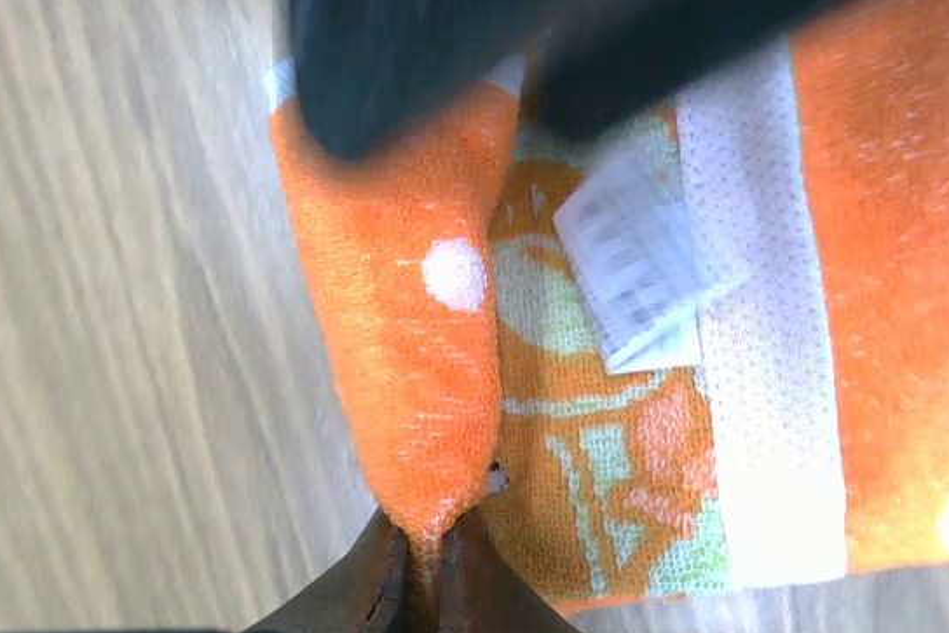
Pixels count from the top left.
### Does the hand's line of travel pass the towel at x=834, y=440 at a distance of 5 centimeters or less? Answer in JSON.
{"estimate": false}

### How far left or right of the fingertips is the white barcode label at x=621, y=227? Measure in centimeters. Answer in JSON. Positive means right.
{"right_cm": 3.6}

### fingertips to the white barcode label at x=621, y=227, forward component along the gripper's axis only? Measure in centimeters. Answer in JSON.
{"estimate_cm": 2.8}

